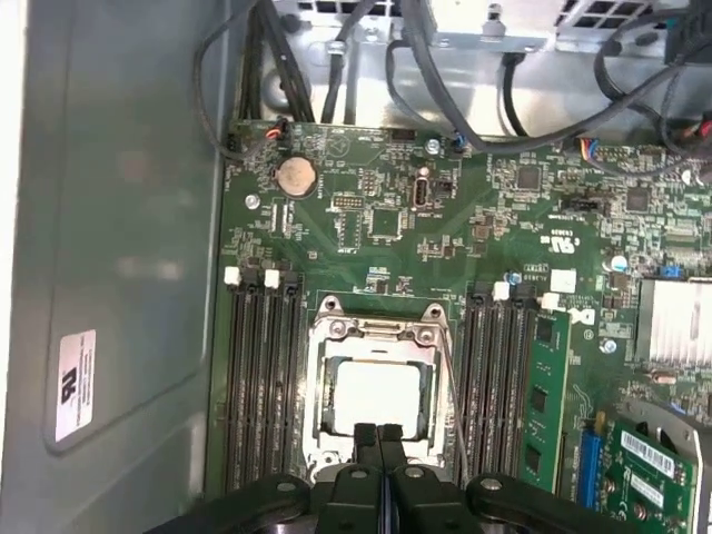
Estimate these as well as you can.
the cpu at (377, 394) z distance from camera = 229 mm
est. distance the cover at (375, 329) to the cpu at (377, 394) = 33 mm
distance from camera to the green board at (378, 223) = 236 mm
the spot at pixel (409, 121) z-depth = 246 mm
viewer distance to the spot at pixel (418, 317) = 236 mm
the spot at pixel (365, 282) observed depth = 237 mm
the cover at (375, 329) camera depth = 231 mm
